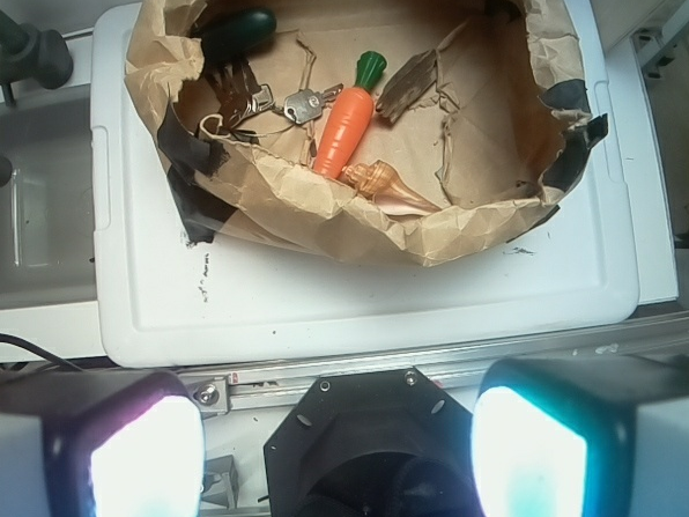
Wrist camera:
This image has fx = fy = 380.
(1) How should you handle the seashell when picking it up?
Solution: Gently, with a light grip.
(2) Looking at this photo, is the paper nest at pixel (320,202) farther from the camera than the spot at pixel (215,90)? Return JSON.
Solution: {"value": false}
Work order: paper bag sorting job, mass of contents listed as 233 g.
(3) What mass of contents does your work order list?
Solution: The work order lists a mass of 233 g.
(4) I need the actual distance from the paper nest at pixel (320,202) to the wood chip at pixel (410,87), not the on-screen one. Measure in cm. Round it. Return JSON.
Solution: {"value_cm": 16}
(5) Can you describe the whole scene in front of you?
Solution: An open brown paper bag with torn, dark-patched edges sits on a white plastic surface. Inside it are a toy carrot, a seashell, some keys, a piece of wood and a dark green object. Two bright lights and a black part are at the bottom of the view, and a grey basin is on the left.
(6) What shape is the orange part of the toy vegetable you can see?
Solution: It is a long cone that tapers to a narrower end.
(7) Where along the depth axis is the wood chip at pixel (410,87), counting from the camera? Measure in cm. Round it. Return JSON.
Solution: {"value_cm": 29}
